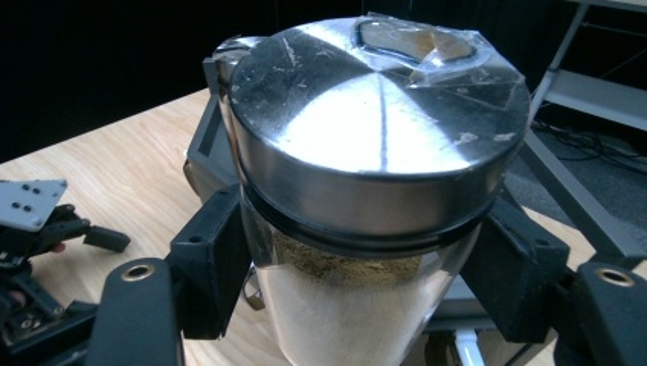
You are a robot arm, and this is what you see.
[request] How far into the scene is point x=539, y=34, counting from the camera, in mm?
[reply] around 1613 millimetres
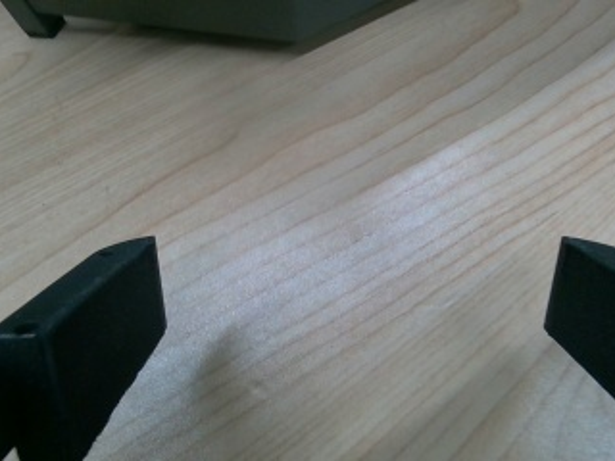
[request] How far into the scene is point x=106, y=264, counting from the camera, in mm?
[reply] around 82 millimetres
